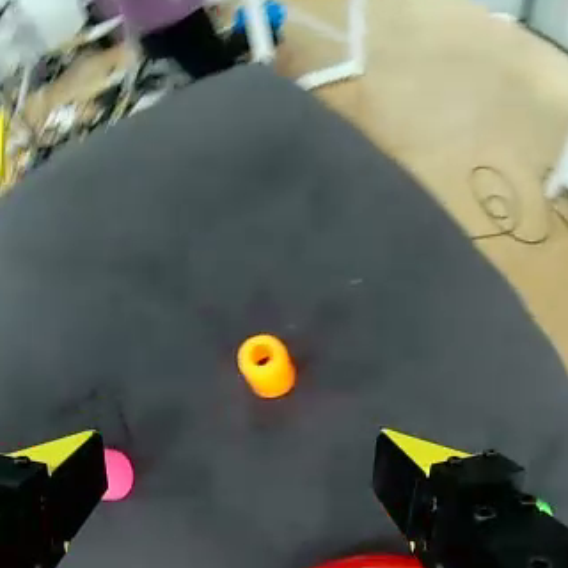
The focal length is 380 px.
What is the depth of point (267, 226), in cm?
33.7
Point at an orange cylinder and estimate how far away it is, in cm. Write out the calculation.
Pixel: (267, 370)
Opposite edges: (245, 377), (288, 356)
Span in pixels = √((288 - 245)² + (377 - 356)²) = 48 px
True span ≈ 2.9 cm
Distance = focal length × true span / span in pixels = 380 × 2.9 / 48 = 23.0 cm
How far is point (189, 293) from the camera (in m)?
0.319
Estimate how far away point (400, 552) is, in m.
0.203
